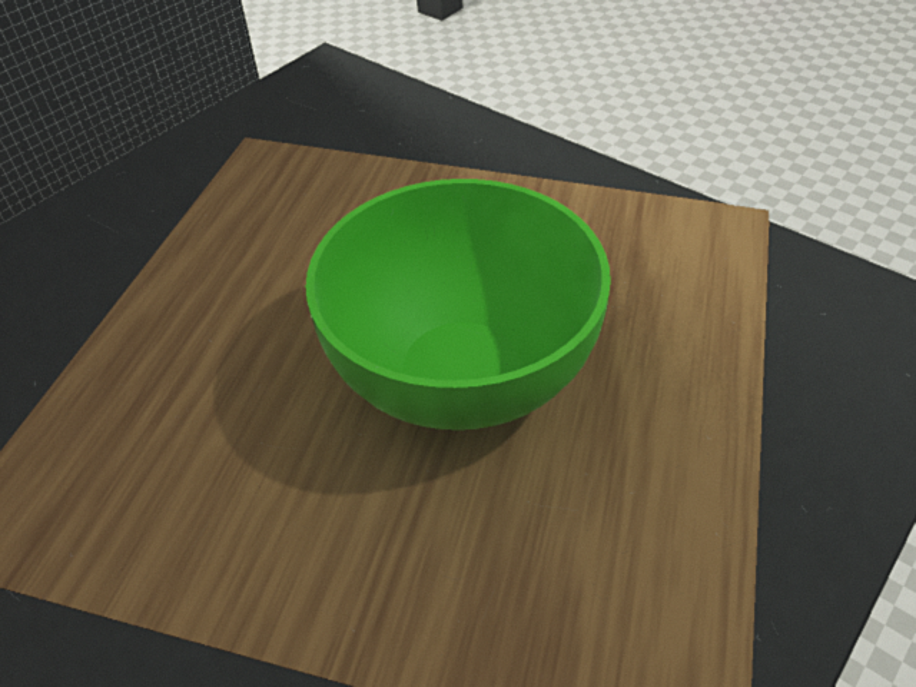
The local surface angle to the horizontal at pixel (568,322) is 56 deg.
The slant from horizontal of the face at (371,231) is 85 deg.
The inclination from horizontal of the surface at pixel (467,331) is 0 deg.
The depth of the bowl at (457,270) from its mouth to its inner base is 80 mm.
